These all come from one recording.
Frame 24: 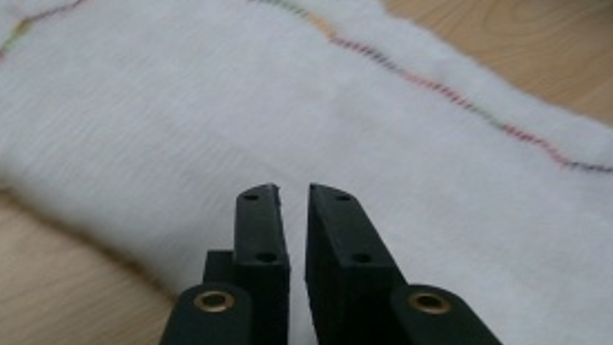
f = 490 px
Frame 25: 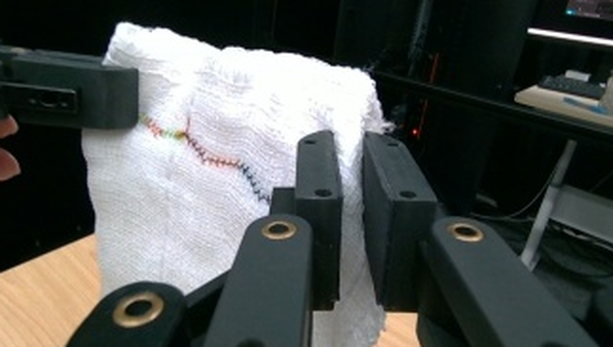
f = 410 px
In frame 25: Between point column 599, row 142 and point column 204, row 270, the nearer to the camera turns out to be point column 204, row 270.
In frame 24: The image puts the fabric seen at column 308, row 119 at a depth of 153 mm.
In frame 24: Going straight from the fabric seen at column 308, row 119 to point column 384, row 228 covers 41 mm.
